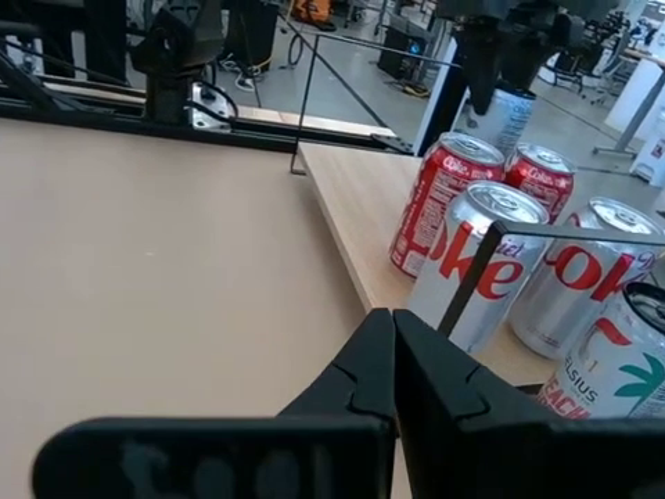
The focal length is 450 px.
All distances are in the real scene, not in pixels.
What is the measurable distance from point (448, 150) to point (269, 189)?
28.9 centimetres

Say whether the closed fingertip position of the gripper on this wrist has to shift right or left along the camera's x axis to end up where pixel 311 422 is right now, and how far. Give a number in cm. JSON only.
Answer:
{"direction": "left", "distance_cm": 1.7}

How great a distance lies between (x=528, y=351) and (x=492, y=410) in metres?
0.33

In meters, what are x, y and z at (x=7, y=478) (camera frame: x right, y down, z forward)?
(-0.170, 0.120, 0.239)

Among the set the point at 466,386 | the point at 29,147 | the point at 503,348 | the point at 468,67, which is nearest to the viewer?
the point at 466,386

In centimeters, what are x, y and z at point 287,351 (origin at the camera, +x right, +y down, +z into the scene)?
(-3.5, 8.1, 35.8)

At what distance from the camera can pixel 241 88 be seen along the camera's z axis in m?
3.34

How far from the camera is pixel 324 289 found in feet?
1.43

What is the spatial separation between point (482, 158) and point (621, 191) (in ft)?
13.17

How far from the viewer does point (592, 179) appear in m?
3.72

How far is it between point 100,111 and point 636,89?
5059 mm

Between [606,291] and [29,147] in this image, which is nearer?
[606,291]

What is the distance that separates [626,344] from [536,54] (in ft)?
1.06

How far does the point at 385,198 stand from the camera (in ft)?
1.73

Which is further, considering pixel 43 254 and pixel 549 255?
pixel 43 254

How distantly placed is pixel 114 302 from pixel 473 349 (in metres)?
0.28

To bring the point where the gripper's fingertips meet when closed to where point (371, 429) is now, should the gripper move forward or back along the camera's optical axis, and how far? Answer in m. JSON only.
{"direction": "back", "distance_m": 0.075}

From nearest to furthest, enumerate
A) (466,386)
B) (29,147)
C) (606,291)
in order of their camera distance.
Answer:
1. (466,386)
2. (606,291)
3. (29,147)

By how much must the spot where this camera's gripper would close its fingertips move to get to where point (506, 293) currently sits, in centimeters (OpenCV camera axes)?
(9.7, 0.9, 17.5)

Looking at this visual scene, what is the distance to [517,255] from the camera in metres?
0.27

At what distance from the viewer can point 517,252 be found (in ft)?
0.87

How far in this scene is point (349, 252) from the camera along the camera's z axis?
1.371 feet

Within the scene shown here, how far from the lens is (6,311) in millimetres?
329

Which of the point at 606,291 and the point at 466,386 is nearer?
the point at 466,386

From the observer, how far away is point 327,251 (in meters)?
0.49

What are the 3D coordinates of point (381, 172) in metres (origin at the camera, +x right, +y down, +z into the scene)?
(0.064, -0.100, 0.582)

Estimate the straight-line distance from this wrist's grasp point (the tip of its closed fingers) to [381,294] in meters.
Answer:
0.27
